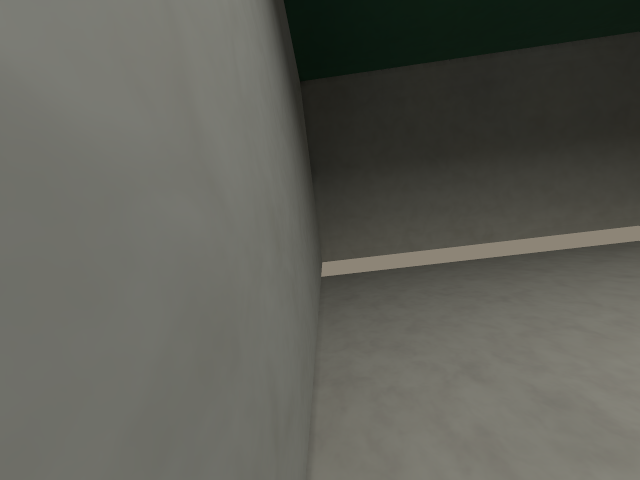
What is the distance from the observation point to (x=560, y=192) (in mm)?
6201

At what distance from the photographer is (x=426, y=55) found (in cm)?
562.4

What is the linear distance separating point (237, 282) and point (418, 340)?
222.6cm

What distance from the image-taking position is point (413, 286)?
12.517 ft

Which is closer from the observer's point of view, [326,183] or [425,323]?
[425,323]

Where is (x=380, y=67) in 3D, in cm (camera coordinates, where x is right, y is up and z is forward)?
(151.5, 432.1, 587.8)

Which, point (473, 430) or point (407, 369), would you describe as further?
point (407, 369)

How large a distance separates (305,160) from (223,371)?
4.320 m

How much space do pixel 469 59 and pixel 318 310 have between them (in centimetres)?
717.3

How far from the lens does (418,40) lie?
5.065 metres

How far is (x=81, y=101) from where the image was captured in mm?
277

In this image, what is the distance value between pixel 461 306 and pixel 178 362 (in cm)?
328.1

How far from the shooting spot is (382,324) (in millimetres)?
2716

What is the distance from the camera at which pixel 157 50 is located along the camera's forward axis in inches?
16.88

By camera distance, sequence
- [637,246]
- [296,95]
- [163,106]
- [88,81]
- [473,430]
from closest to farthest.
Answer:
[88,81] → [163,106] → [473,430] → [296,95] → [637,246]

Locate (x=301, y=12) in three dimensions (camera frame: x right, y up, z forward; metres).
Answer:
(-0.316, 3.884, 4.006)

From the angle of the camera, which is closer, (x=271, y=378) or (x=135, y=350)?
(x=135, y=350)

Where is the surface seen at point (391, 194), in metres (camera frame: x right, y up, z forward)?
(1.926, 1.225, 6.321)

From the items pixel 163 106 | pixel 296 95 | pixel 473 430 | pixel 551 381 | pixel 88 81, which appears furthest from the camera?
pixel 296 95

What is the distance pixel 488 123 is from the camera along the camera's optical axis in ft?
19.856

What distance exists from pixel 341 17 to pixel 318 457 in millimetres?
5979

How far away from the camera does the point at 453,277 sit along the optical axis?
4.006 metres

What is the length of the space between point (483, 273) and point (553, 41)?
20.764ft
